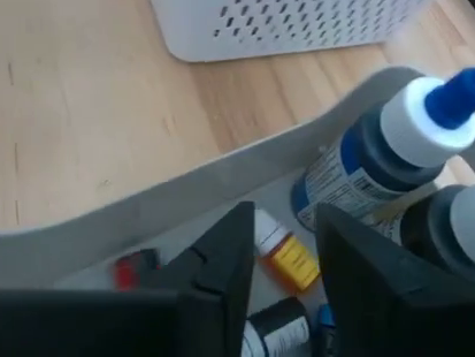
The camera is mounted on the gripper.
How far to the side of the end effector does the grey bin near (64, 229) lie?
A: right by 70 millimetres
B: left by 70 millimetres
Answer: B
